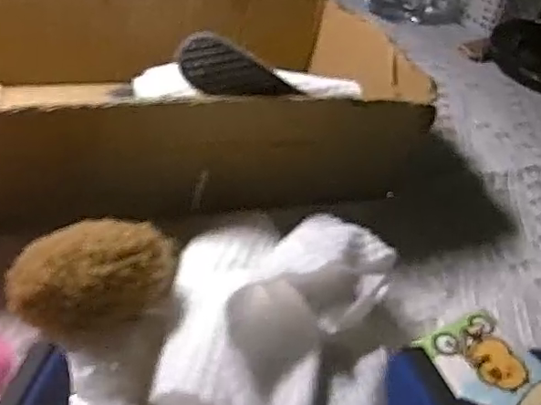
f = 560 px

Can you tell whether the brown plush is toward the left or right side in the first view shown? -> Left
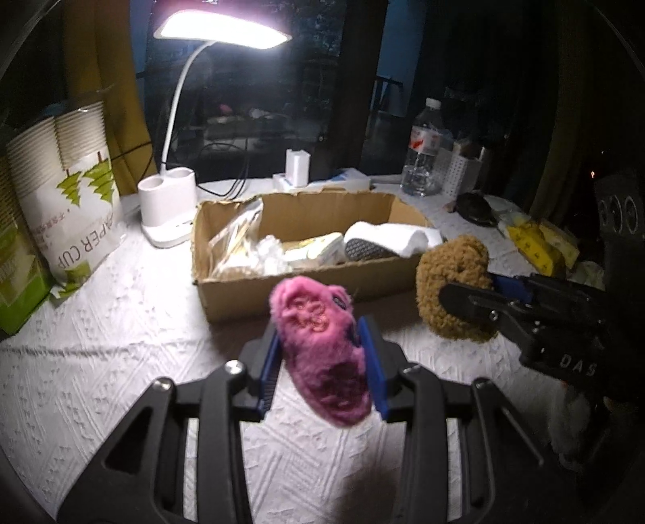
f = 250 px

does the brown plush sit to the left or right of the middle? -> Right
